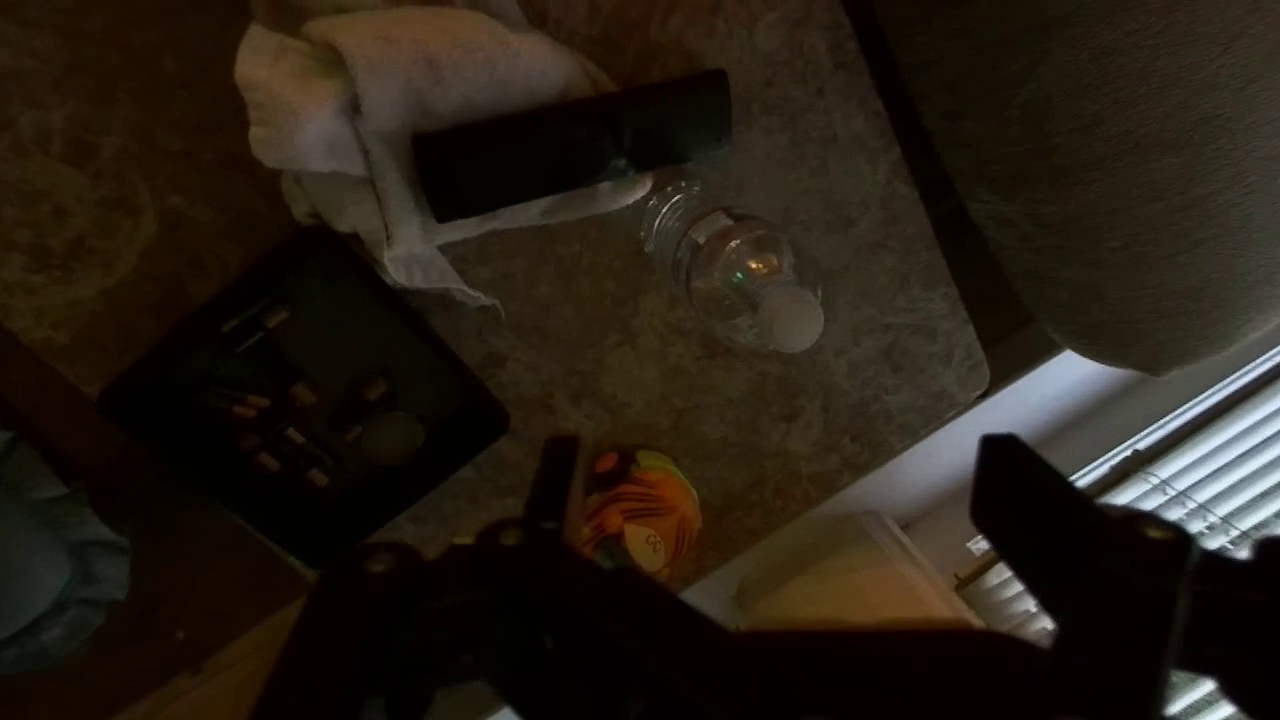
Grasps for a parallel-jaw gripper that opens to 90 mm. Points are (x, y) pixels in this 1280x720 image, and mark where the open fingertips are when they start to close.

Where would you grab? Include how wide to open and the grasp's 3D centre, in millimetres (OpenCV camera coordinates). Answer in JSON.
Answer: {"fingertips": [[704, 332], [820, 263]], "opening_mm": 63, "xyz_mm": [56, -31, 346]}

